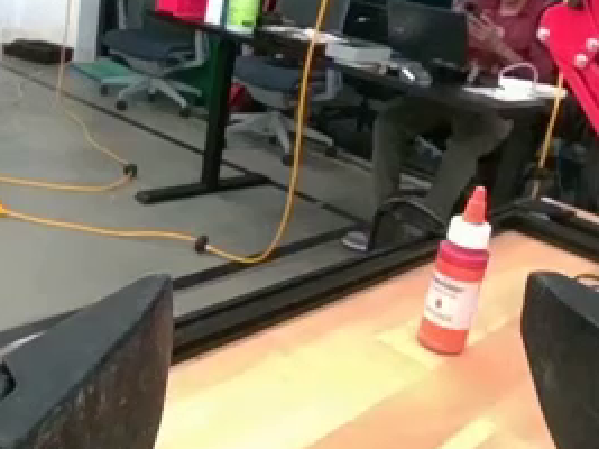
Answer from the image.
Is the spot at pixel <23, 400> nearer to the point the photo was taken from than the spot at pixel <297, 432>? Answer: yes
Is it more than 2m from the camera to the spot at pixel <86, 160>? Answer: yes
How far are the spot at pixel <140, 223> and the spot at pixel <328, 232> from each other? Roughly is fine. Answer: around 0.7m
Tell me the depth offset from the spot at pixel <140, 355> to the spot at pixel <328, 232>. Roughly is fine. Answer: around 2.8m
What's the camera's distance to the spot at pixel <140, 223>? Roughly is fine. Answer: around 2.7m
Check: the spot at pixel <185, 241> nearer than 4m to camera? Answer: yes
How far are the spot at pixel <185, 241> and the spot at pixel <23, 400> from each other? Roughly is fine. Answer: around 2.6m
